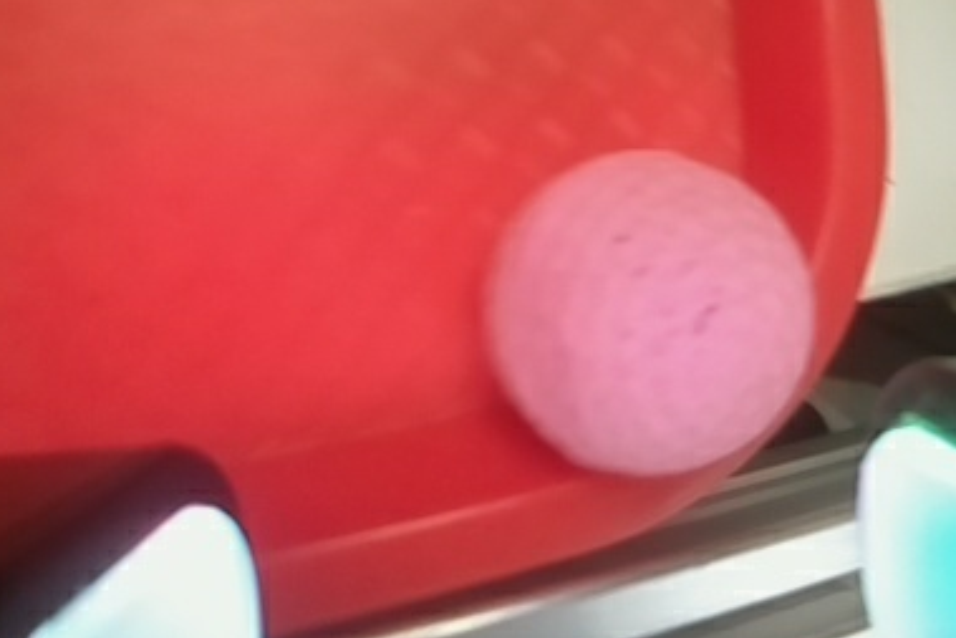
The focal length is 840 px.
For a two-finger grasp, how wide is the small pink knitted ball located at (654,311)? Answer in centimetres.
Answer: 4.2
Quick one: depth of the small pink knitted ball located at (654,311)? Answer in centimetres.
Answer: 9.4
